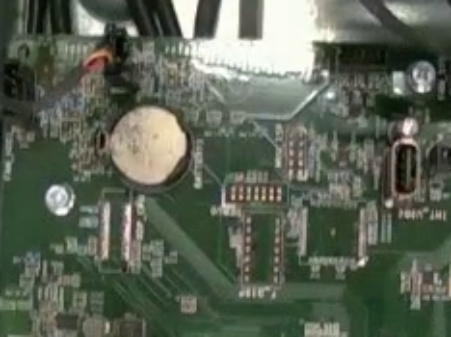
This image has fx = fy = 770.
Check whether the width of the round coin battery is under 1 centimetre.

no

Checking: how far is the round coin battery from my camera right now?

19.6 centimetres

